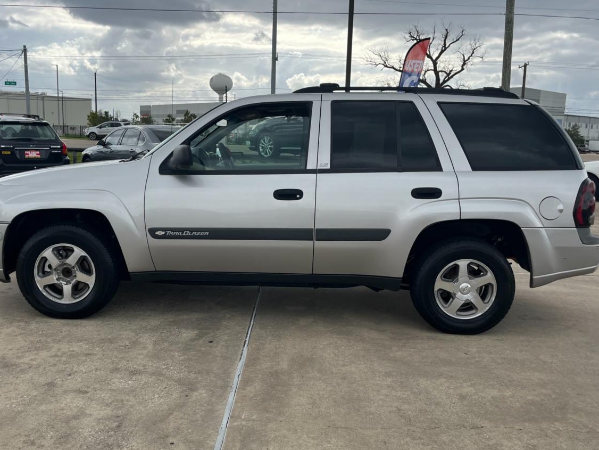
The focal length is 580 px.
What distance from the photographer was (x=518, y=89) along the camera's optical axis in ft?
268

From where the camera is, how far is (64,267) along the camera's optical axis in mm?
4518

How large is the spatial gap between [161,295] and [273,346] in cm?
168

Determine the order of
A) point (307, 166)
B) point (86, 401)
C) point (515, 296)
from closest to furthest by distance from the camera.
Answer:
1. point (86, 401)
2. point (307, 166)
3. point (515, 296)

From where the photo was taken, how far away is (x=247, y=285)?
4542 millimetres

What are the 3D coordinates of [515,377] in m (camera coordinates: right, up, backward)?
(1.37, -0.97, -3.77)

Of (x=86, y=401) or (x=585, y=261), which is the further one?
(x=585, y=261)

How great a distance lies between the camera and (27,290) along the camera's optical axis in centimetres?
450

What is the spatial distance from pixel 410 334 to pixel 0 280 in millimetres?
3346

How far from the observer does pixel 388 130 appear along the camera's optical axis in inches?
177

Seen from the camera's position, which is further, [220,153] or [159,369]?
[220,153]

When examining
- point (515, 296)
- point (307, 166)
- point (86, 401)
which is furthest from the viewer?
point (515, 296)

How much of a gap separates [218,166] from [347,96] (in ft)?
3.77

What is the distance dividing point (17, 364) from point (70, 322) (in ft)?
2.86

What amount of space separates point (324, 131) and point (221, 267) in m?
1.31

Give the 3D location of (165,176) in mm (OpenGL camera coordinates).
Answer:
(-1019, 367, -4400)

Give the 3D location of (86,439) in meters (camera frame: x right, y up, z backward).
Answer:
(-1.05, -1.06, -2.81)

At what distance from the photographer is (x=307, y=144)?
4.44 meters

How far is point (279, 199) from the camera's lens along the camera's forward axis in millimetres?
4328

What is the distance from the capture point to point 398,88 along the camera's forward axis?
4692mm

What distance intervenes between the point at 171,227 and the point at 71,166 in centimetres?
106

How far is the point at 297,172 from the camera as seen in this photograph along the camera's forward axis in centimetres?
437

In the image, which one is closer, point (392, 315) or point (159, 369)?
point (159, 369)
